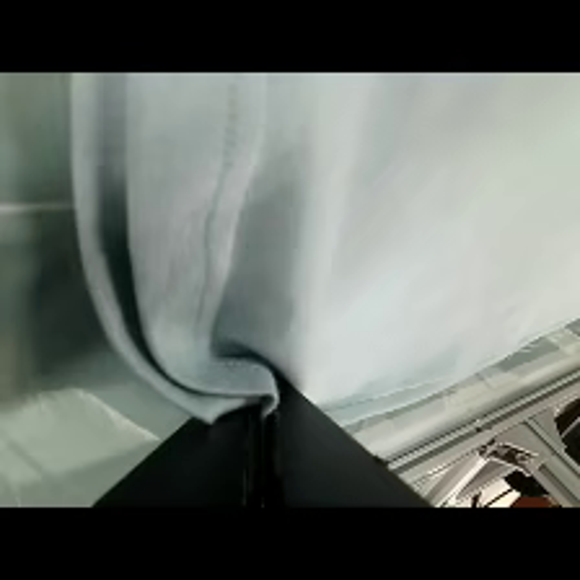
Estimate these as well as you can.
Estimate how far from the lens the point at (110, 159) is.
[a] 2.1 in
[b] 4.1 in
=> b
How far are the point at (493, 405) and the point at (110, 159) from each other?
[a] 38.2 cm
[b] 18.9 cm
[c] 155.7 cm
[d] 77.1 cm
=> a
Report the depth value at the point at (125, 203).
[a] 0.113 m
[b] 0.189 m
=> a
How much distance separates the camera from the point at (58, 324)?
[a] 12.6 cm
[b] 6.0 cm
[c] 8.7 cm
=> a
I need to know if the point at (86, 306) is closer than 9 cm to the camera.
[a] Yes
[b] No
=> b
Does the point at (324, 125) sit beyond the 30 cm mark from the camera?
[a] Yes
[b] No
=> b
